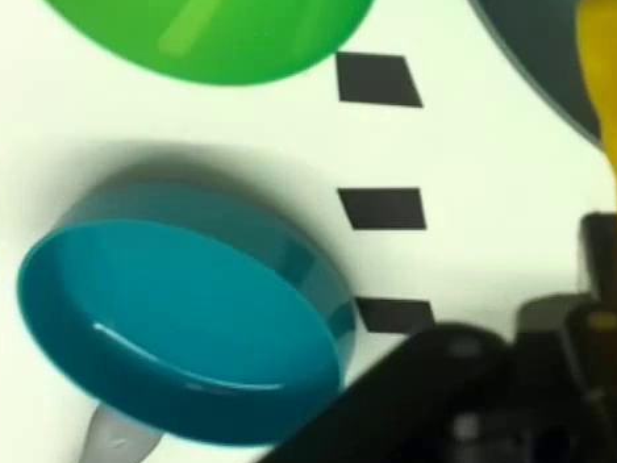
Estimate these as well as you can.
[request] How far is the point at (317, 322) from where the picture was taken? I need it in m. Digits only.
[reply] 0.349
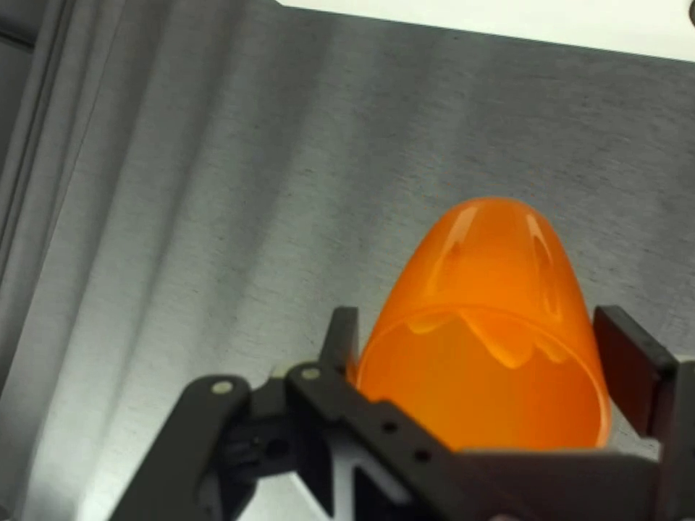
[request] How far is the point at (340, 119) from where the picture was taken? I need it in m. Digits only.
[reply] 1.199
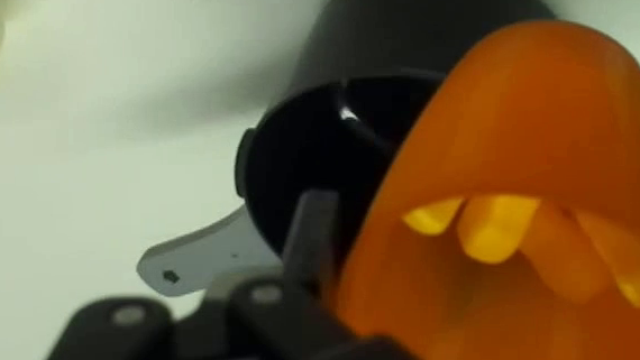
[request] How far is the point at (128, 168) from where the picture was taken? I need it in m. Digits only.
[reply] 0.417
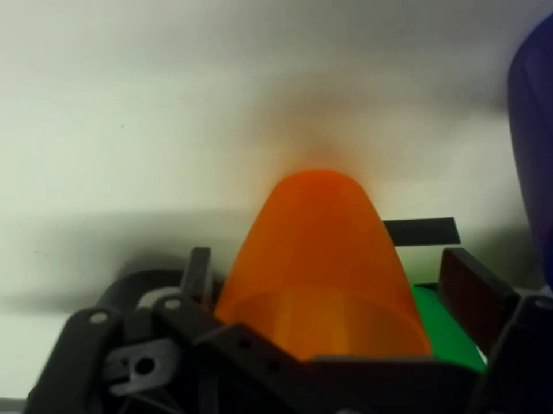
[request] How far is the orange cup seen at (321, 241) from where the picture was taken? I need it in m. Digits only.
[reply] 0.149
